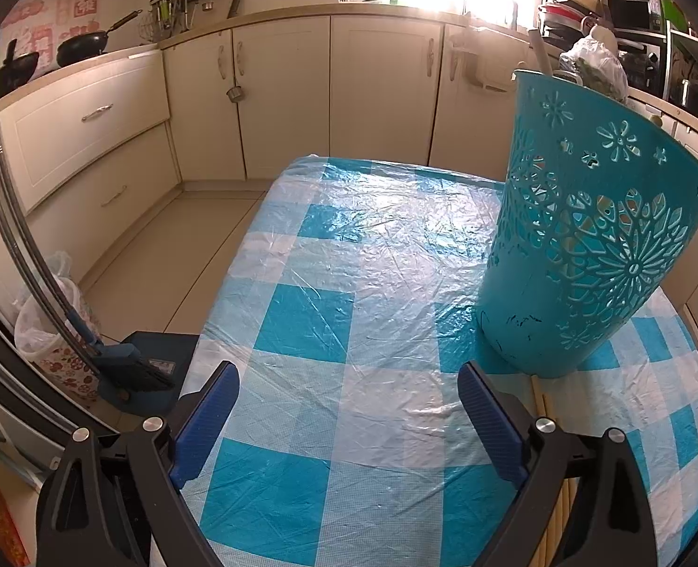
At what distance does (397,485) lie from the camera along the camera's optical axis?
0.109 m

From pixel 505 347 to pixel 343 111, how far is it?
0.974 metres

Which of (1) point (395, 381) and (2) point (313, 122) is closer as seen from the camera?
(1) point (395, 381)

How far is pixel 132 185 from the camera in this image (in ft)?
2.789

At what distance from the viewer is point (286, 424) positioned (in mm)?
130

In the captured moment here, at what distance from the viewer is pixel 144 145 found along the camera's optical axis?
0.844 metres

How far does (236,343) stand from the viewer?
163mm

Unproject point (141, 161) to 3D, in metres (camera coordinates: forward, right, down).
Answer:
(0.856, -0.828, -0.490)

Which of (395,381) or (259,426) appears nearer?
(259,426)

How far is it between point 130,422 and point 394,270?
2.162ft

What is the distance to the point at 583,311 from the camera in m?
0.106

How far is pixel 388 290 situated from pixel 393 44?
3.012 ft

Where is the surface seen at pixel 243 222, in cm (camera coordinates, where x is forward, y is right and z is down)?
(101.5, -39.6, -23.0)

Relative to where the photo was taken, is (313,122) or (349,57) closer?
(349,57)

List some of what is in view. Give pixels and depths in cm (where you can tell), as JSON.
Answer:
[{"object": "counter", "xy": [286, 19]}, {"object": "teal basket", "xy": [584, 242], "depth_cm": 9.0}]

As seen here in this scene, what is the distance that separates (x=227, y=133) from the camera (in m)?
0.978

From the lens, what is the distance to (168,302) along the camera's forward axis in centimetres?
73.8

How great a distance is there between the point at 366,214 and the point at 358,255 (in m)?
0.062
